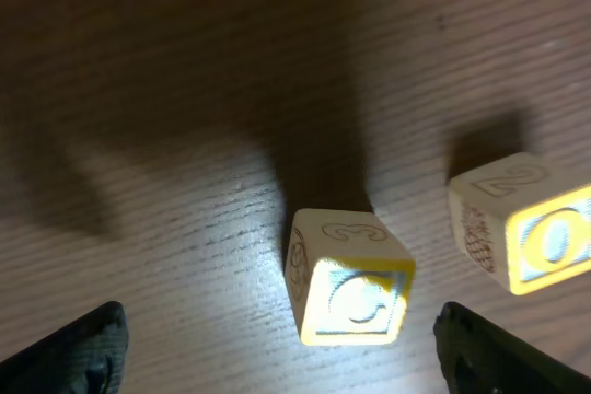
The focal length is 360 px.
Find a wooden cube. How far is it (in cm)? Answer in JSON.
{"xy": [530, 207], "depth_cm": 9.5}
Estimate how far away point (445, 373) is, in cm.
9.0
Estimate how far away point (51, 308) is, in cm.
12.0
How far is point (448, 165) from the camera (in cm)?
12.1
